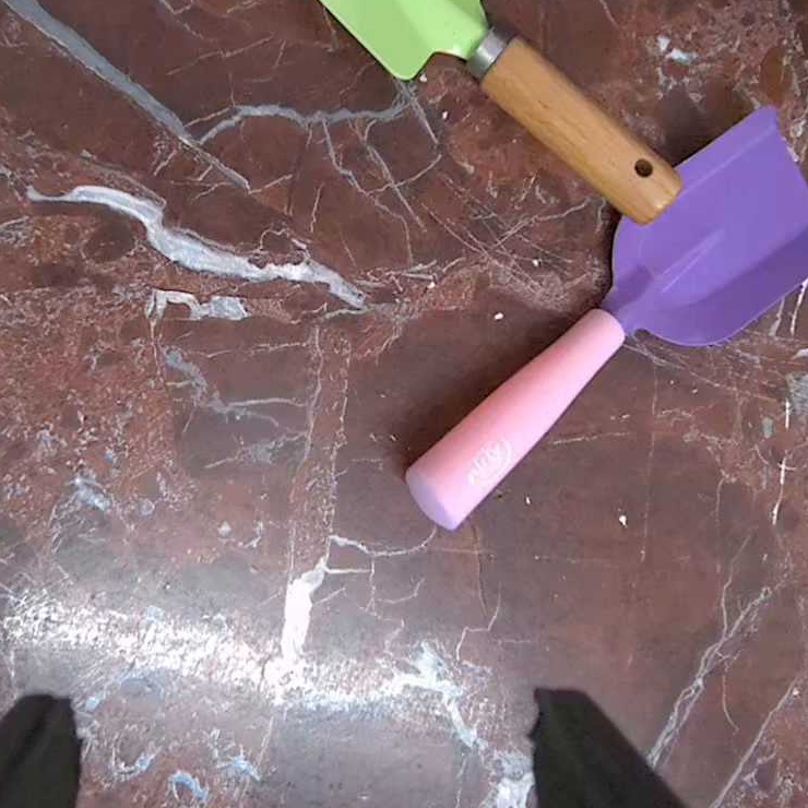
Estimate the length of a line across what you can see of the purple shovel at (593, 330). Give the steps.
Real span ≈ 18.5 cm
Opposite edges: (437, 442), (804, 180)
Span in the image = √((804 - 437)² + (442 - 180)²) = 451 px
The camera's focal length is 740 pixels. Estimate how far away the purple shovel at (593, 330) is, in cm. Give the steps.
Depth = focal length × real span / span in the image = 740 × 18.5 / 451 = 30.4 cm
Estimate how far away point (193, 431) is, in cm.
26.9
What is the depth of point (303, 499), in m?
0.279
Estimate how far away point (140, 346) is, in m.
0.264
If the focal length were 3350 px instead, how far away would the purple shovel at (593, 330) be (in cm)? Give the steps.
Depth = focal length × real span / span in the image = 3350 × 18.5 / 451 = 137.4 cm
